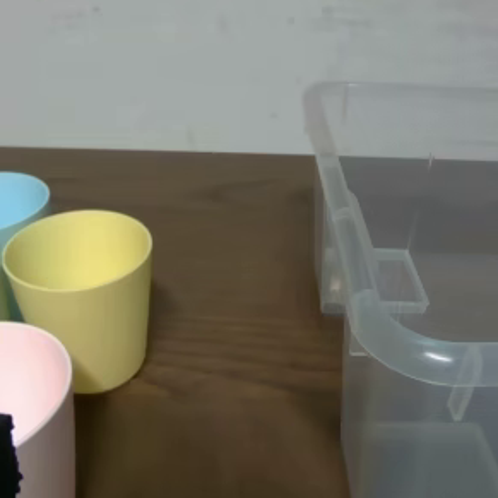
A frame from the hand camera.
* **width across the yellow cup at x=79, y=257:** 64 mm.
* **the yellow cup at x=79, y=257 long side:** 102 mm.
